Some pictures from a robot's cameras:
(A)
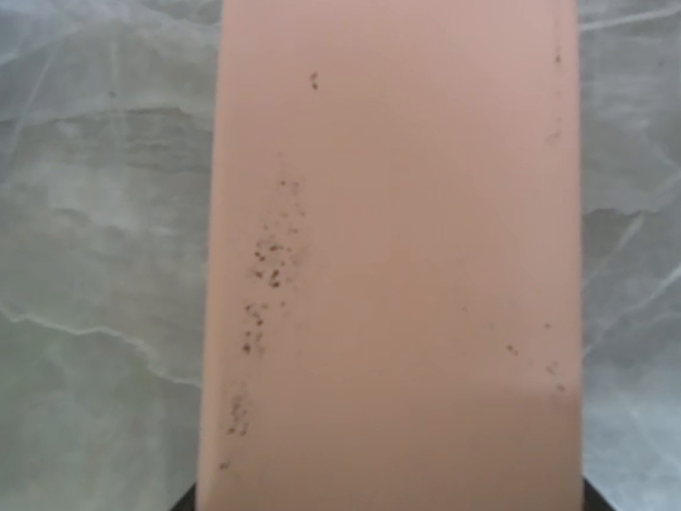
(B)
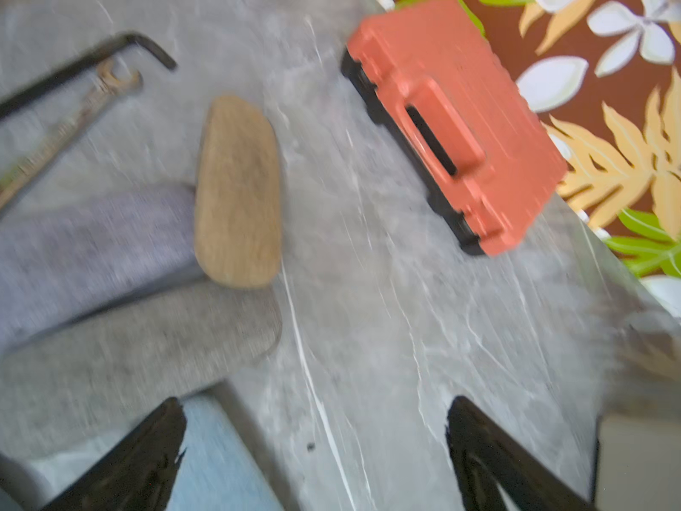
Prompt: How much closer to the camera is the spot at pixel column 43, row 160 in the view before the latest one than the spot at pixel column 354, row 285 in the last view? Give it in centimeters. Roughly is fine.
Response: 16 cm

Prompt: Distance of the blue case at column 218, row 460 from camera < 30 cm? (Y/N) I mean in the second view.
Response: Y

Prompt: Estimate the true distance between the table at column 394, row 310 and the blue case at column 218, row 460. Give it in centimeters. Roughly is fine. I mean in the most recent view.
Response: 19 cm

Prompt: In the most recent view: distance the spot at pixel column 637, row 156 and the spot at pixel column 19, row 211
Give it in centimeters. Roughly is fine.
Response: 68 cm

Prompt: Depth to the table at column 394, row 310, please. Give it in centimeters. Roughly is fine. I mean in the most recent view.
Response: 29 cm

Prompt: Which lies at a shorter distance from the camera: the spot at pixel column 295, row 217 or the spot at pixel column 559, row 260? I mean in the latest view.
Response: the spot at pixel column 295, row 217

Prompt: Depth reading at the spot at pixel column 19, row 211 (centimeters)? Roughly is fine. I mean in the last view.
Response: 17 cm

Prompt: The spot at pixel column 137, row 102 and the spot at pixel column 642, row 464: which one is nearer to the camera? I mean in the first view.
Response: the spot at pixel column 642, row 464

